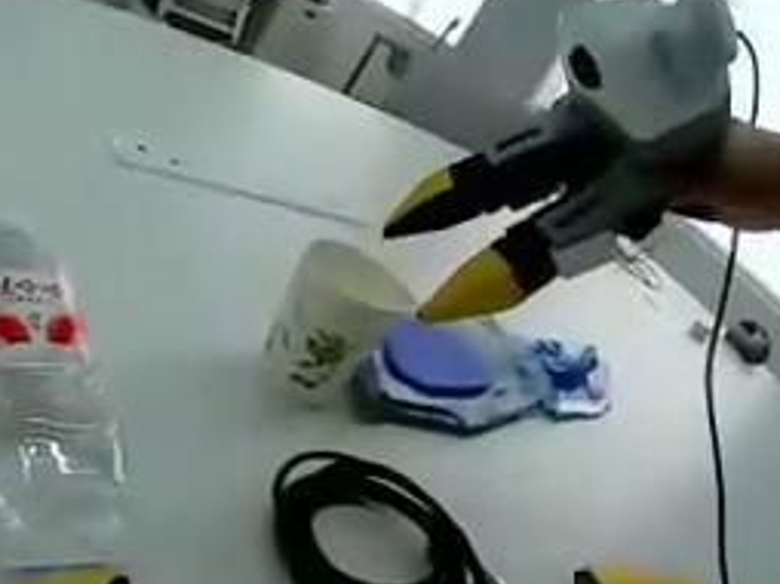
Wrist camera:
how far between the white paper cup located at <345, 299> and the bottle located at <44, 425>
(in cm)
17.5
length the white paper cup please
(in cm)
9.6
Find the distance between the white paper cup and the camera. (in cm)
34.1
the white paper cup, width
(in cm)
5.7
